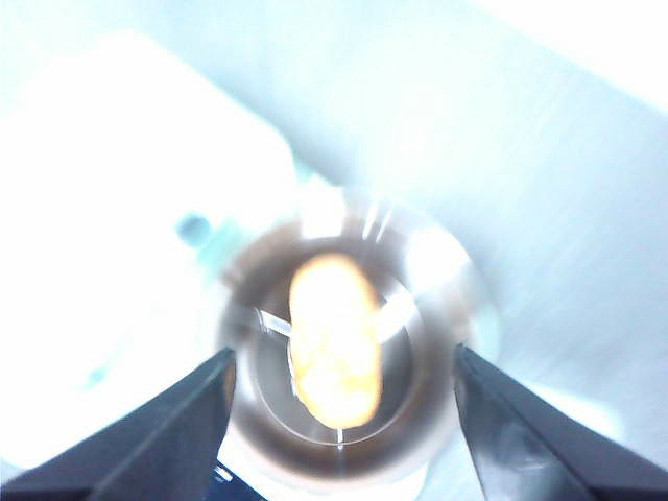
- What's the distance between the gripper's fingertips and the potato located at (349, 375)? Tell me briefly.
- The Euclidean distance from the gripper fingertips to the potato located at (349, 375) is 11.1 centimeters.
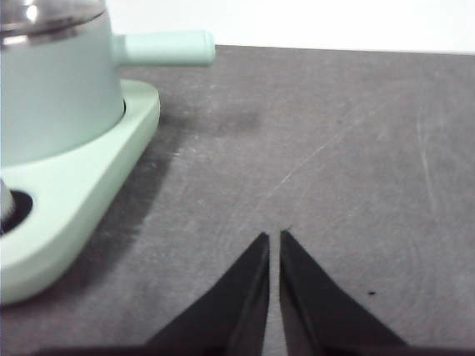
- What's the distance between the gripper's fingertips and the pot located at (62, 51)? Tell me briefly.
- The Euclidean distance from the gripper fingertips to the pot located at (62, 51) is 21.9 centimeters.
